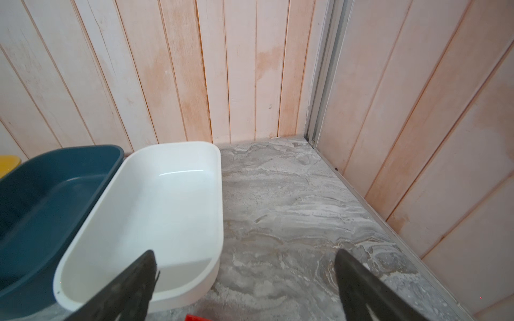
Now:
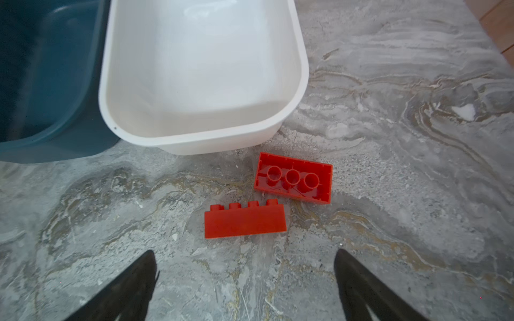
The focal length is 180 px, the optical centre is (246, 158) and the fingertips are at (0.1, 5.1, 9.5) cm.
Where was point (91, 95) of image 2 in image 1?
[56, 257]
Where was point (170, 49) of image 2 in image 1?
[143, 211]
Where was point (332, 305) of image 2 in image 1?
out of view
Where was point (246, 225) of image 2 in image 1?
out of view
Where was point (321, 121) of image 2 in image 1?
[250, 278]
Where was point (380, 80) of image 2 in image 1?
[297, 241]
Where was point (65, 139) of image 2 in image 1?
[15, 297]
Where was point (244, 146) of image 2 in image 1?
[178, 306]
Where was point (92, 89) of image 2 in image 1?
[60, 252]
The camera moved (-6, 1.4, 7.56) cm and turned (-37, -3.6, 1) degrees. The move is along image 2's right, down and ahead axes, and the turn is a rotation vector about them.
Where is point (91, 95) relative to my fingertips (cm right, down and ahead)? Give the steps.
Match in image 1: (56, 257)
Lens distortion: small, but non-square pixels can throw off triangulation
Depth ≈ 14.9 cm
Right of the camera ≈ -12.9 cm
Down from the camera ≈ -4.9 cm
Offset = (right, down, depth) − fingertips = (-12.9, -4.9, 14.9) − (0.1, 5.1, 9.5) = (-13.0, -10.0, 5.4) cm
Would the fingertips close on that exact spot? no
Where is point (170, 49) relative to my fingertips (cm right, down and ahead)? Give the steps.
Match in image 1: (143, 211)
Lens distortion: small, but non-square pixels can throw off triangulation
Depth ≈ 23.3 cm
Right of the camera ≈ -9.8 cm
Down from the camera ≈ -13.1 cm
Offset = (right, down, depth) − fingertips = (-9.8, -13.1, 23.3) − (0.1, 5.1, 9.5) = (-9.9, -18.2, 13.8) cm
Would the fingertips close on that exact spot? no
